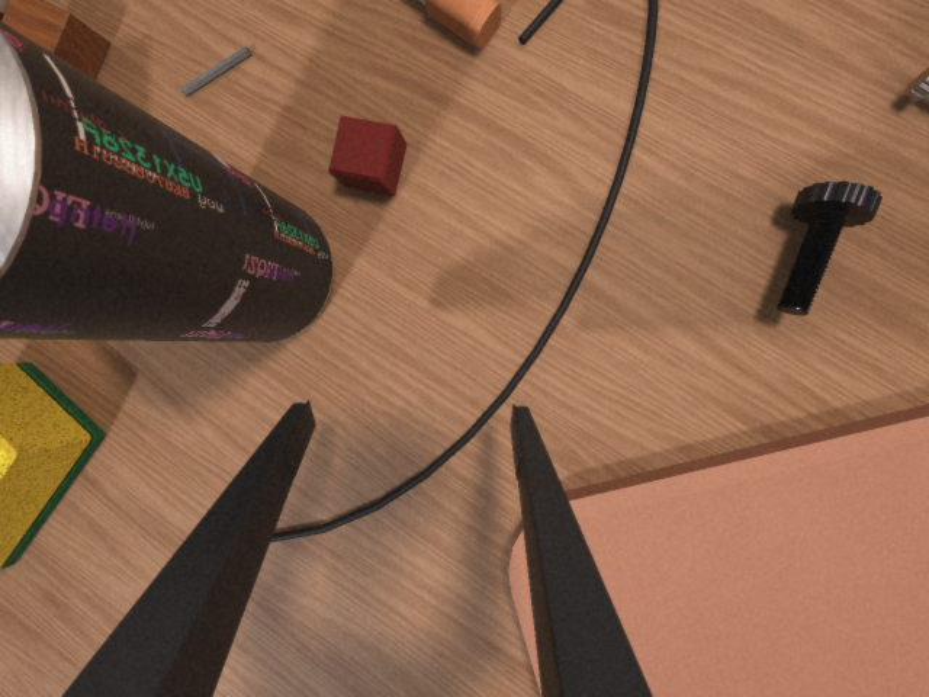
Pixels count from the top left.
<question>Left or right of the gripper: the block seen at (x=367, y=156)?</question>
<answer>left</answer>
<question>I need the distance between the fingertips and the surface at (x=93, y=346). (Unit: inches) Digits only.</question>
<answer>7.4</answer>
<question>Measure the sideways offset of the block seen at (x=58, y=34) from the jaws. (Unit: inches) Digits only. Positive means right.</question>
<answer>-6.6</answer>
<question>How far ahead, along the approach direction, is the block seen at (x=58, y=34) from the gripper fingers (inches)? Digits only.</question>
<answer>5.4</answer>
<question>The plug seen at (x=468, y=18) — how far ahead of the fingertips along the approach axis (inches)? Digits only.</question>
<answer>4.6</answer>
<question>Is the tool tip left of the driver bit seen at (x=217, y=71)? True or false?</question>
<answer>False.</answer>
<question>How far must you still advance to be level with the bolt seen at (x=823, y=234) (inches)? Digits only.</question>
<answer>1.9</answer>
